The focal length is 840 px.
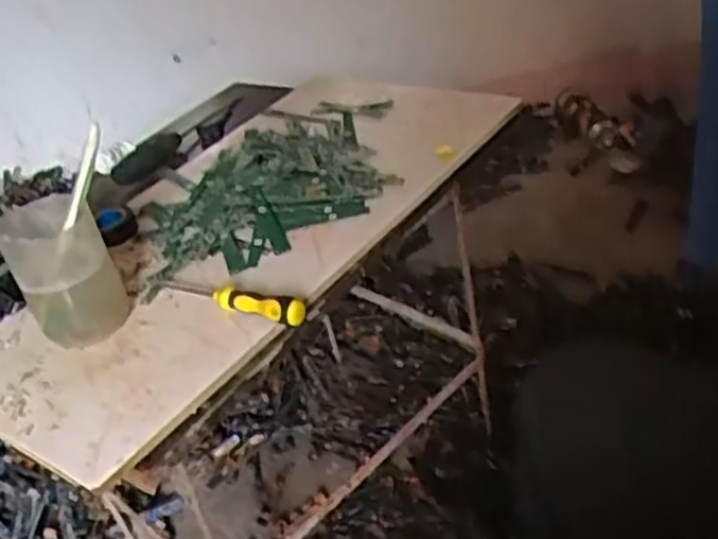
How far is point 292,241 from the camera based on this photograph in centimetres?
73.2

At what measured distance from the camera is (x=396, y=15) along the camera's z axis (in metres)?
1.427

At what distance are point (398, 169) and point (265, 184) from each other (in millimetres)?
131

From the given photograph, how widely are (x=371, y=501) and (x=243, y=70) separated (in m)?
0.867

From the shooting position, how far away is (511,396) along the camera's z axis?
3.427 feet

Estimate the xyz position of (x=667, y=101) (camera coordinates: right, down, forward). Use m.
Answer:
(0.499, -0.272, 1.366)

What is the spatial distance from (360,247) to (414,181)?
0.424ft

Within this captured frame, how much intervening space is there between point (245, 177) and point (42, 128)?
93.6 cm

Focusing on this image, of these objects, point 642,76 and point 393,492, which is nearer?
point 393,492

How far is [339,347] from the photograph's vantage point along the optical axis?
120.4 cm

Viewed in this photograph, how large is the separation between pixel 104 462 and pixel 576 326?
0.766 m

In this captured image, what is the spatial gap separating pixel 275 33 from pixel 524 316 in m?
0.707

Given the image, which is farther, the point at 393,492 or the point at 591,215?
the point at 591,215

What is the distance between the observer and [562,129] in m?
1.422

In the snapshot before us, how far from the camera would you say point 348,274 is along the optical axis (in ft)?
2.316

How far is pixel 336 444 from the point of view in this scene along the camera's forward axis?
1095mm

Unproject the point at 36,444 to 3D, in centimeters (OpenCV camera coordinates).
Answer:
(-22.5, 12.2, 58.0)

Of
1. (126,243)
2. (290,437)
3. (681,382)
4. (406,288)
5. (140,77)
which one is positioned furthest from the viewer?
(140,77)

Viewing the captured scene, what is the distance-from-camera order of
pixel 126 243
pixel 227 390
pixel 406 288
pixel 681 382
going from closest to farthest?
pixel 681 382, pixel 227 390, pixel 126 243, pixel 406 288

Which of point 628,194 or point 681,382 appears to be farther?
point 628,194

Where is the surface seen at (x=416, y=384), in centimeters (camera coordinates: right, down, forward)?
(7.7, 15.4, 112.4)

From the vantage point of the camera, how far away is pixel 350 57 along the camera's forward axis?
154.7cm

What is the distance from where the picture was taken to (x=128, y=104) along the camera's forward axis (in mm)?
1591
